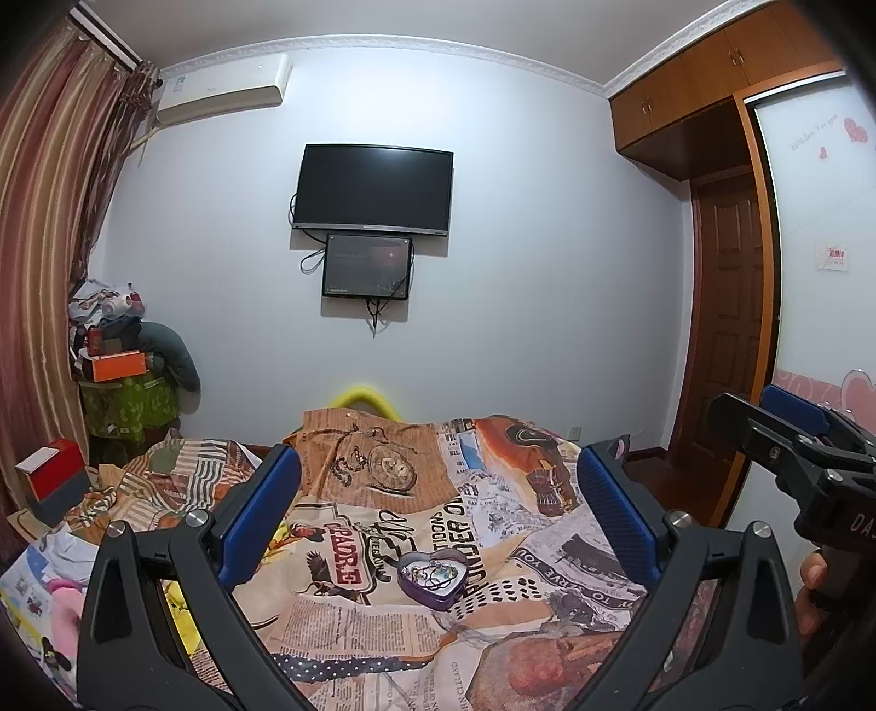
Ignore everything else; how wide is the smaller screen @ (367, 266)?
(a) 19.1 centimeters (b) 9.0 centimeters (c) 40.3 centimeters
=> (c) 40.3 centimeters
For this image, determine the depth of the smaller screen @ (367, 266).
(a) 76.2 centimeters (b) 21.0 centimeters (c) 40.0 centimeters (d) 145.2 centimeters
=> (d) 145.2 centimeters
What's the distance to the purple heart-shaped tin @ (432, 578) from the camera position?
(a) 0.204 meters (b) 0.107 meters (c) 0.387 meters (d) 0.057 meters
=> (c) 0.387 meters
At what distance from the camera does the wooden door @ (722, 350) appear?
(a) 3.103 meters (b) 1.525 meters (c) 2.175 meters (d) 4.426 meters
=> (b) 1.525 meters
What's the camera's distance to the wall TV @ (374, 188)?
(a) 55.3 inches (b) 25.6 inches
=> (a) 55.3 inches
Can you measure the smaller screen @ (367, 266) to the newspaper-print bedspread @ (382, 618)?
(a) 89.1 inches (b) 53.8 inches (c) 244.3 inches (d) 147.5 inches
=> (b) 53.8 inches
